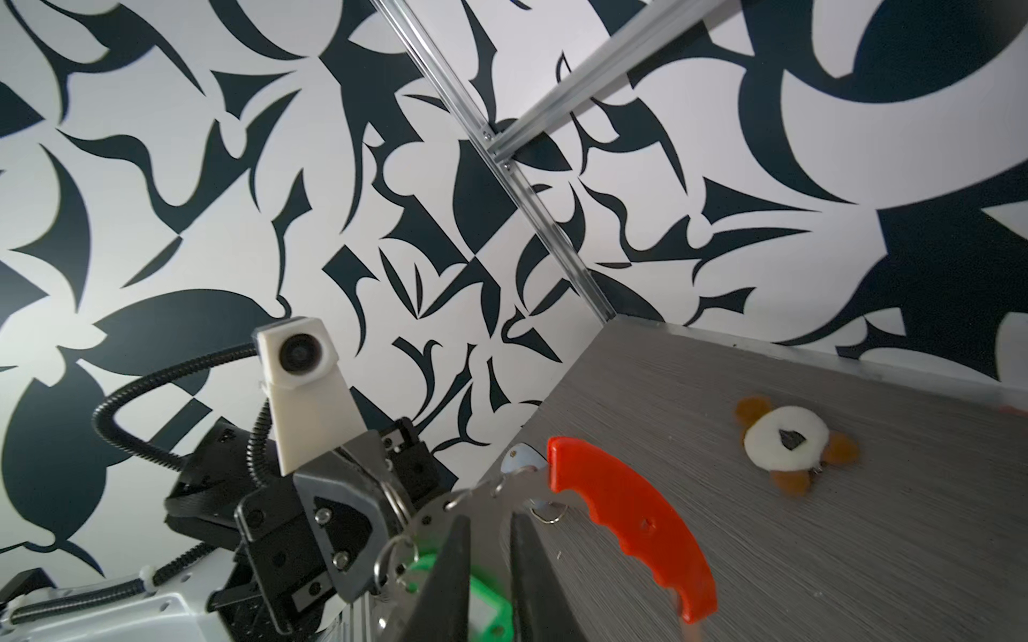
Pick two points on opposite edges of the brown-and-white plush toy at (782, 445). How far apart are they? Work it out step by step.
Real span ≈ 7.5 cm
Edges: (761, 467), (815, 414)
Span in the image = √((815 - 761)² + (467 - 414)²) = 76 px
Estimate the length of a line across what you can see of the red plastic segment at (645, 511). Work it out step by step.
Real span ≈ 2.6 cm
Edges: (618, 539), (662, 495)
Span in the image = √((662 - 618)² + (539 - 495)²) = 62 px
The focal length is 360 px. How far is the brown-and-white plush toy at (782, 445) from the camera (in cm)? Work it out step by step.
Depth = focal length · real span / span in the image = 360 · 7.5 / 76 = 35.5 cm
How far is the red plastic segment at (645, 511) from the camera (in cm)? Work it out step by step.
Depth = focal length · real span / span in the image = 360 · 2.6 / 62 = 15.1 cm
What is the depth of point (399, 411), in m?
0.71
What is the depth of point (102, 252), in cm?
51.3
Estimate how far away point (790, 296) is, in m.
0.44
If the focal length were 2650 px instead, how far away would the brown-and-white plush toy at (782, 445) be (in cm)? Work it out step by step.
Depth = focal length · real span / span in the image = 2650 · 7.5 / 76 = 261.5 cm
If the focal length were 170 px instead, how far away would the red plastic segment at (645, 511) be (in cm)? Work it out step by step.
Depth = focal length · real span / span in the image = 170 · 2.6 / 62 = 7.1 cm
